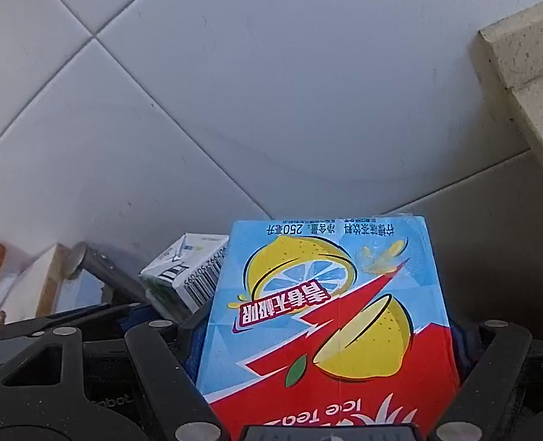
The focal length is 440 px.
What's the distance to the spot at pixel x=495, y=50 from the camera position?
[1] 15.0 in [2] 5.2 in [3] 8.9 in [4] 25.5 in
[3]
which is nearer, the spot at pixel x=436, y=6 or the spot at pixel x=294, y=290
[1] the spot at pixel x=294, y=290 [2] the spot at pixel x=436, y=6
[1]
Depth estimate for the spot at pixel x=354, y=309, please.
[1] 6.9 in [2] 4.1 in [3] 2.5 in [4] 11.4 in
[2]
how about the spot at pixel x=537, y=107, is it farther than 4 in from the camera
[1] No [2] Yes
[2]
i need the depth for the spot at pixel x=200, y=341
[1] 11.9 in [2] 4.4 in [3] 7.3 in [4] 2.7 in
[2]
